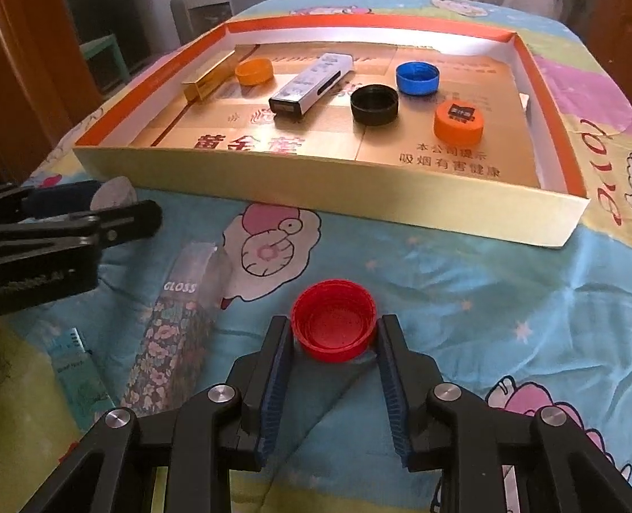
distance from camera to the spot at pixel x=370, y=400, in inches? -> 4.4
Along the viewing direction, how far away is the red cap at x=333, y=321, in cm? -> 12.7
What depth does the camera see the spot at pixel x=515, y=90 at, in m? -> 0.207
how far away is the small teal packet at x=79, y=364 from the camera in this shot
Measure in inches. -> 4.8
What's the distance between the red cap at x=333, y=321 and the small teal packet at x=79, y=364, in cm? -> 11.3
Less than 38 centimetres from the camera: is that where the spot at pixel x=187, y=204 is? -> Yes.
